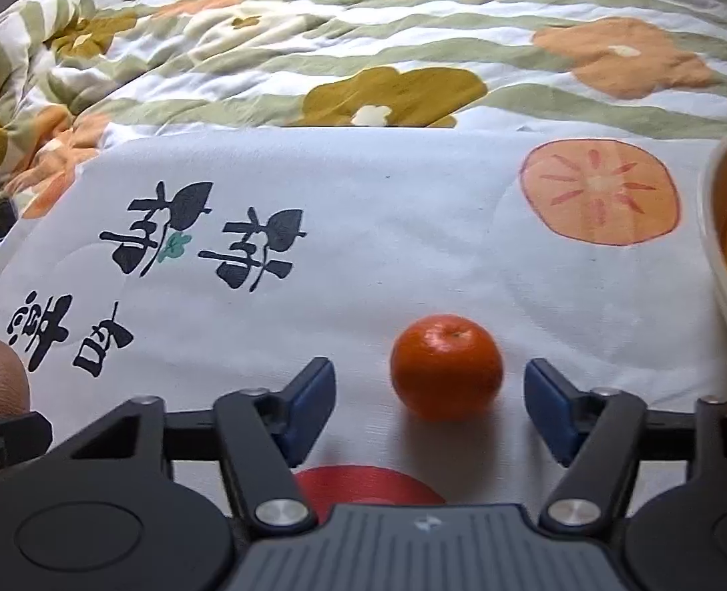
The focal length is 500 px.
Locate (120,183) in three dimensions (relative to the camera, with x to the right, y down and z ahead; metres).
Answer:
(-0.162, -0.070, 0.295)

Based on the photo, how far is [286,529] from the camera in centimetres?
6.0

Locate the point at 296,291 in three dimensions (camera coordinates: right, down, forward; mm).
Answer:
(-29, -2, 216)

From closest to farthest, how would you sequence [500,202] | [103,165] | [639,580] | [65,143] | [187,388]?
[639,580]
[187,388]
[500,202]
[103,165]
[65,143]

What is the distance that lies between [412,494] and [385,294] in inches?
3.32

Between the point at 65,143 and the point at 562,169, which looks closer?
the point at 562,169

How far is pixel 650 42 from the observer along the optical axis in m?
0.636

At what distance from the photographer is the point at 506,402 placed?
0.168m

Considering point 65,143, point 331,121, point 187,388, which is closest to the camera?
point 187,388

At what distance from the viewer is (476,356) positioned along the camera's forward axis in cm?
15.3

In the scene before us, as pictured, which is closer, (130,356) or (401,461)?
(401,461)

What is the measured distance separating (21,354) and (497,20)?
32.60 inches

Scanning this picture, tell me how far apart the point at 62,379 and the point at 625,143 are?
319mm

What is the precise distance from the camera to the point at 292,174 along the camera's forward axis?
0.872ft

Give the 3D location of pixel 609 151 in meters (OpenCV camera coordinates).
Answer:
(0.131, -0.076, 0.236)

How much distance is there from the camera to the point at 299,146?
0.282 m

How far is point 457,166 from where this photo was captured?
0.247 meters

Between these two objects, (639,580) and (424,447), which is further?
(424,447)

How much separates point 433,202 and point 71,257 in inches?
8.35

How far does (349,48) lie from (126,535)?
2.759 ft

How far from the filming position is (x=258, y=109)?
2.304ft

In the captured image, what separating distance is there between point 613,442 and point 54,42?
1254 mm

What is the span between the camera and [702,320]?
16.7 centimetres
